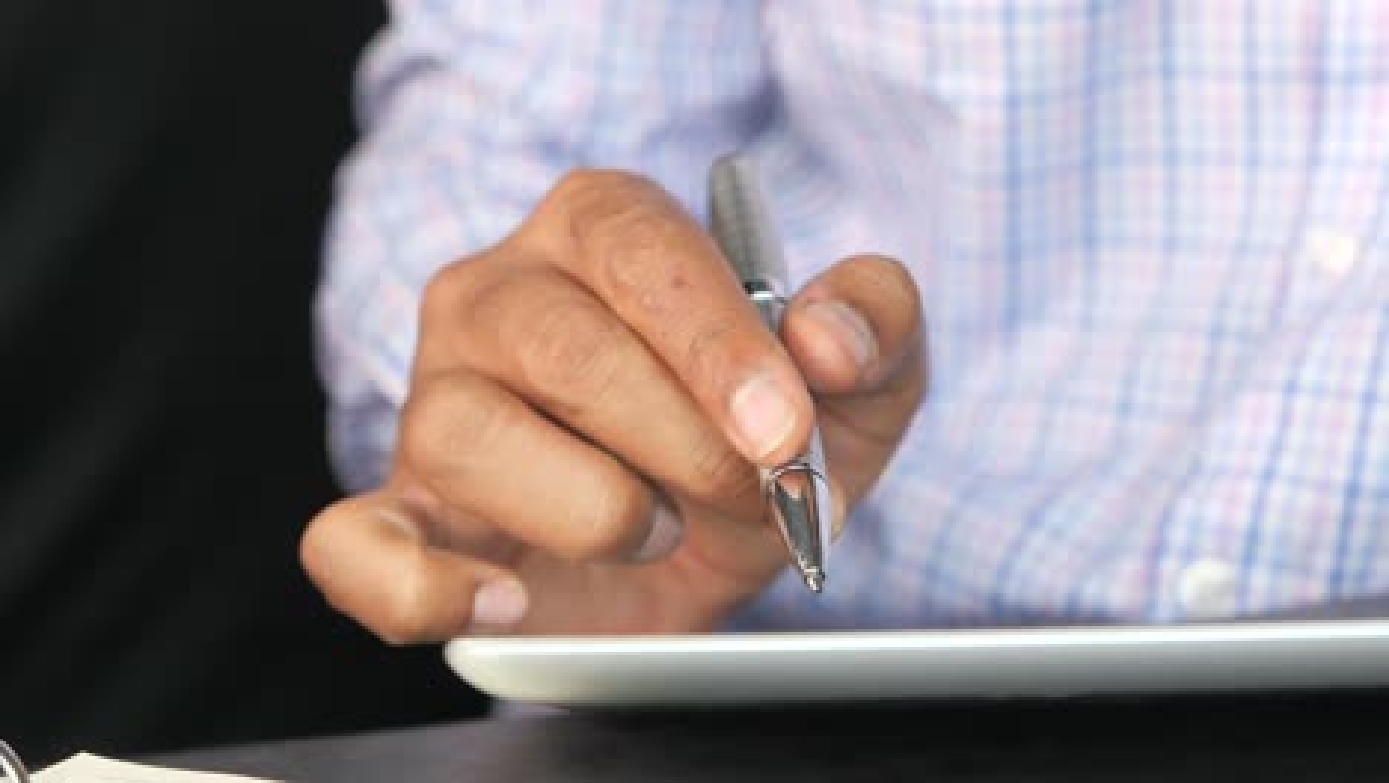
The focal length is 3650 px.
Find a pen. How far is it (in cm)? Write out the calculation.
Position in the image: (770, 298)
Edges: (731, 155), (817, 591)
Span in the image = √((817 - 731)² + (591 - 155)²) = 444 px
Real span ≈ 7.4 cm
Depth = focal length × real span / span in the image = 3650 × 7.4 / 444 = 60.8 cm
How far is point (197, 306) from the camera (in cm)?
80.6
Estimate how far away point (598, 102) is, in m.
0.78
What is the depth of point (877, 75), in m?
0.76
